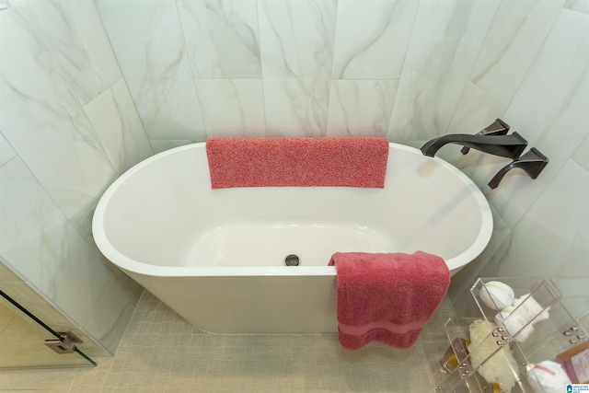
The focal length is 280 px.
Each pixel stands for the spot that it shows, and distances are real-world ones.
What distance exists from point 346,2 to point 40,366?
186cm

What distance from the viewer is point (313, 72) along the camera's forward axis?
118cm

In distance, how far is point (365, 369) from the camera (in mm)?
1134

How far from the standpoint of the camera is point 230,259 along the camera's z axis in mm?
1373

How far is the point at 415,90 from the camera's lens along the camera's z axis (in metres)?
1.22

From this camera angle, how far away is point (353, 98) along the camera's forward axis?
4.08ft

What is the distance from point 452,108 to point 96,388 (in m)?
1.88

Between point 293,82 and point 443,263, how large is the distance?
894mm

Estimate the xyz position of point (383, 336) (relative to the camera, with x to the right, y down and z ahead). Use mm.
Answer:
(310, 488, 983)

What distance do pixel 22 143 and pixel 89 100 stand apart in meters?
0.31

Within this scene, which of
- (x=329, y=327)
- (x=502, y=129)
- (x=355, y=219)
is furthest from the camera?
(x=355, y=219)

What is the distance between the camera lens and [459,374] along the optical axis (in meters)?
0.95

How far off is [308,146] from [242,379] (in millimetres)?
1001

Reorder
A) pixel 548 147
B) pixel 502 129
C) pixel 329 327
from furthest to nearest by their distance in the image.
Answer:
pixel 329 327, pixel 502 129, pixel 548 147

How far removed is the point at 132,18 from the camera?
1.06 metres

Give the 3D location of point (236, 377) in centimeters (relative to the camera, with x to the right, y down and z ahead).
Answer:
(-23, 72, 112)

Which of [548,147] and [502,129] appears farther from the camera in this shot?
[502,129]

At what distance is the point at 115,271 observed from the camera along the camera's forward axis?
3.95 ft

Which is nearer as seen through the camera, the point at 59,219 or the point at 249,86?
the point at 59,219

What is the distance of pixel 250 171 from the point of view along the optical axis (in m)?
1.34

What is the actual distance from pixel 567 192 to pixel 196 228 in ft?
4.63

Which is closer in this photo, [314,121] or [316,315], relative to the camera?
[316,315]

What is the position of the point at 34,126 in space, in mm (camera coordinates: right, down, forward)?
(-734, -198, 797)
